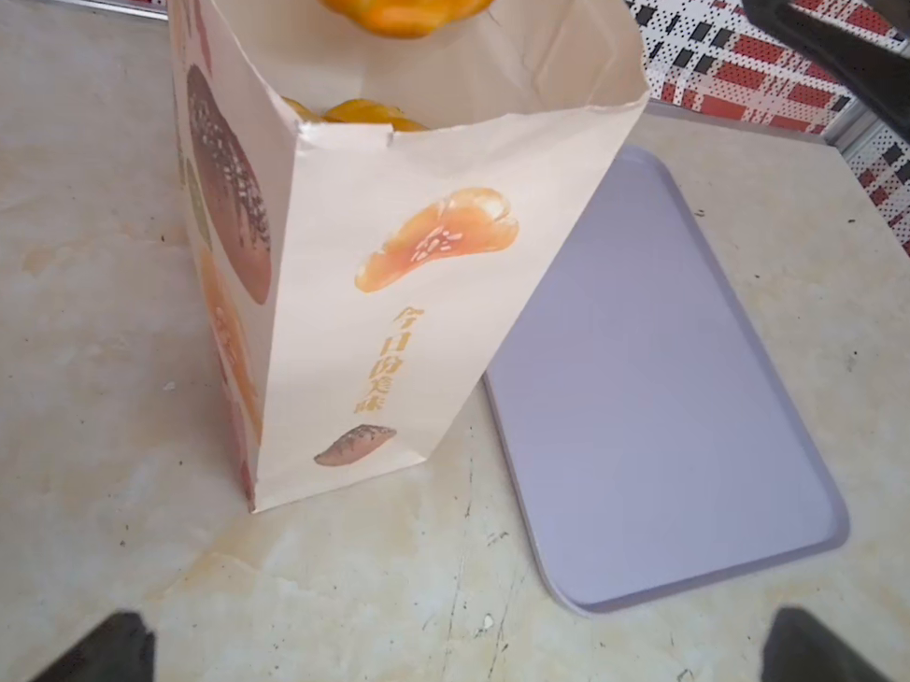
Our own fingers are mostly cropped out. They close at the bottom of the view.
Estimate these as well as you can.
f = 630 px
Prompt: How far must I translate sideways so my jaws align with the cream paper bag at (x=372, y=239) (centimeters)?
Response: left by 2.3 cm

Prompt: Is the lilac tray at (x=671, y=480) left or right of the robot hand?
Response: right

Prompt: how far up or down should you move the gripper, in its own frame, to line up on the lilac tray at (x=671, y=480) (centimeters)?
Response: down by 22.6 cm

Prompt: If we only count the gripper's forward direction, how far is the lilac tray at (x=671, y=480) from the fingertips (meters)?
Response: around 0.279 m

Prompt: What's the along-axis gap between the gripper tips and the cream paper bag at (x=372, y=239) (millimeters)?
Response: around 112 mm

